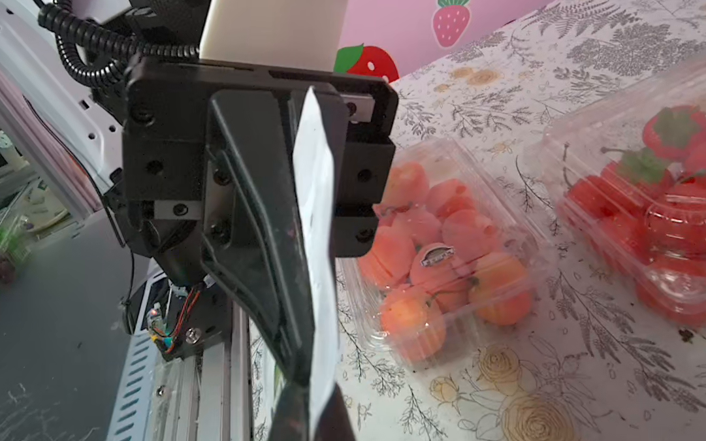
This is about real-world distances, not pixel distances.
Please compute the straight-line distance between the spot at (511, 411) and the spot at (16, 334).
Approx. 58.5 cm
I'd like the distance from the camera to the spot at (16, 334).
Approx. 54.3 cm
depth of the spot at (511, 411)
Approx. 30.0 cm
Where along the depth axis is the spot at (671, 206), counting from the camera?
Approx. 27.8 cm
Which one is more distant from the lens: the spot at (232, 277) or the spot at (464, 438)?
The spot at (464, 438)
